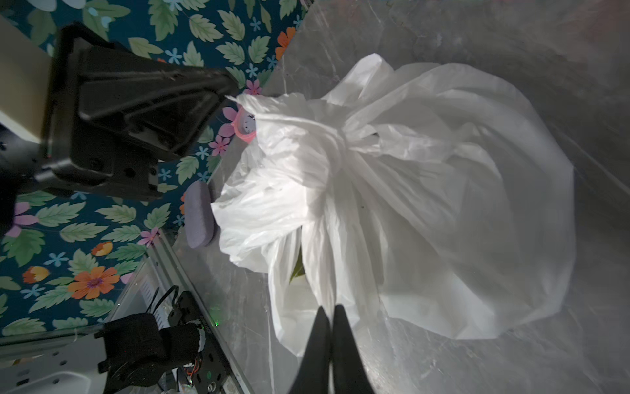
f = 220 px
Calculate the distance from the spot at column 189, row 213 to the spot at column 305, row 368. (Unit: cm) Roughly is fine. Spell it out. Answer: Fifty-eight centimetres
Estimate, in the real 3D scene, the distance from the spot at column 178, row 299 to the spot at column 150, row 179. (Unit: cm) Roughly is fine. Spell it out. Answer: Forty-four centimetres
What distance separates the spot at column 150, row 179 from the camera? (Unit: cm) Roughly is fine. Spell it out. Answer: Sixteen centimetres
